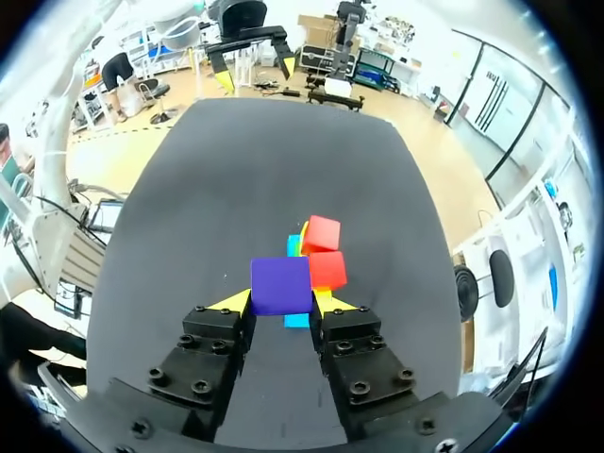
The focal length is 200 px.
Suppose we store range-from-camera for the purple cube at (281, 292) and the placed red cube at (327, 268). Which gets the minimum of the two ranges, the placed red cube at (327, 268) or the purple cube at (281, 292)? The purple cube.
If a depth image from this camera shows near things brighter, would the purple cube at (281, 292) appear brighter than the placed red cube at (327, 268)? Yes.
